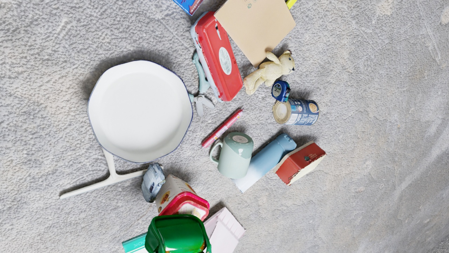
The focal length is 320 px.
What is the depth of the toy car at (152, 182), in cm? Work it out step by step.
Edges: (161, 166), (144, 198)
Physical span across the view ≈ 9.0 cm
Apparent span = sqrt((161 - 144)^2 + (198 - 166)^2) = 36 px
Distance = focal length * physical span / apparent span = 320 * 9.0 / 36 = 80.0 cm
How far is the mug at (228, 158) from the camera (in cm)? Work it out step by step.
Edges: (233, 132), (233, 179)
Physical span across the view ≈ 12.8 cm
Apparent span = 179 - 132 = 47 px
Distance = focal length * physical span / apparent span = 320 * 12.8 / 47 = 87.1 cm
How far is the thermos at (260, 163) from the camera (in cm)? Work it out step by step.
Edges: (235, 185), (291, 138)
Physical span across the view ≈ 21.7 cm
Apparent span = sqrt((291 - 235)^2 + (185 - 138)^2) = 73 px
Distance = focal length * physical span / apparent span = 320 * 21.7 / 73 = 95.1 cm
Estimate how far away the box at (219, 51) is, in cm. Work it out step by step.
Edges: (202, 14), (231, 99)
Physical span across the view ≈ 20.1 cm
Apparent span = sqrt((231 - 202)^2 + (99 - 14)^2) = 90 px
Distance = focal length * physical span / apparent span = 320 * 20.1 / 90 = 71.5 cm
